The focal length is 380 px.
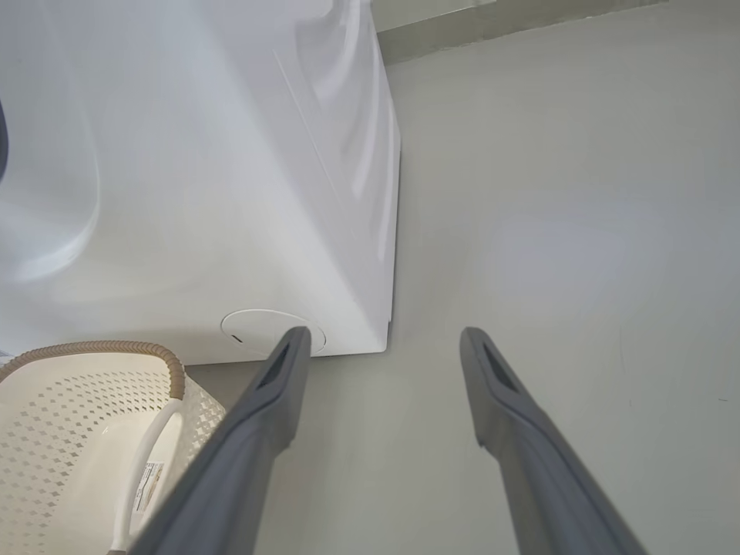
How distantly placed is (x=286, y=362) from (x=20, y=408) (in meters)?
0.523

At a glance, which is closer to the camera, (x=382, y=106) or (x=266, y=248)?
(x=266, y=248)

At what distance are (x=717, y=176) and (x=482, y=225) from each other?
28.2 centimetres

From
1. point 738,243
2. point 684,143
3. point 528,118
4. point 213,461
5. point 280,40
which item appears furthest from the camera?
point 528,118

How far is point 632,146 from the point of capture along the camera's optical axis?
500 millimetres

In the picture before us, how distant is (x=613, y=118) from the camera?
1.771 feet

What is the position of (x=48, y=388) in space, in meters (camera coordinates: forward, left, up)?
(0.434, 0.379, -0.131)

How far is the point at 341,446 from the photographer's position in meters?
0.393

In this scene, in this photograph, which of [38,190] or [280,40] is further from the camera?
[38,190]

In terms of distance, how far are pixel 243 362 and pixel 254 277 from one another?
0.714 ft

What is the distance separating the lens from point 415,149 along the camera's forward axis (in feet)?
2.085

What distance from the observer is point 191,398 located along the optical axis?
336 mm

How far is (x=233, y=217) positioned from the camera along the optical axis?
0.259m

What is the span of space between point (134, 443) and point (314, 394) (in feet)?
0.808

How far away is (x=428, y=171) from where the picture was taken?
593 millimetres

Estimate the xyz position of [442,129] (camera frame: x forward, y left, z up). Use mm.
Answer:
(643, -123, 254)

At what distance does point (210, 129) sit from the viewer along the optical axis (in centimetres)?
20.4

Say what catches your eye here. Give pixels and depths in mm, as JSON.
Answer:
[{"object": "round cap", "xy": [250, 331], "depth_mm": 400}]
